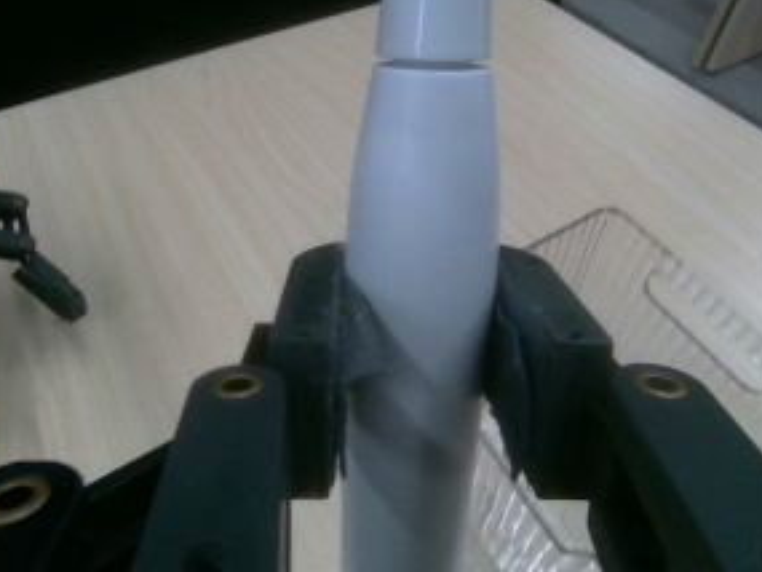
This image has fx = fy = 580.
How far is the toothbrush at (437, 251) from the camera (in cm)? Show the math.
True span ~ 2.4 cm
Opposite edges: (346, 250), (498, 252)
Apparent span = sqrt((498 - 346)**2 + (252 - 250)**2) = 152 px
Distance from the camera = focal length * true span / apparent span = 580 * 2.4 / 152 = 9.2 cm
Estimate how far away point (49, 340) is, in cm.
32.4
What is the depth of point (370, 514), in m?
0.107
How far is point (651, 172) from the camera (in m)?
0.422
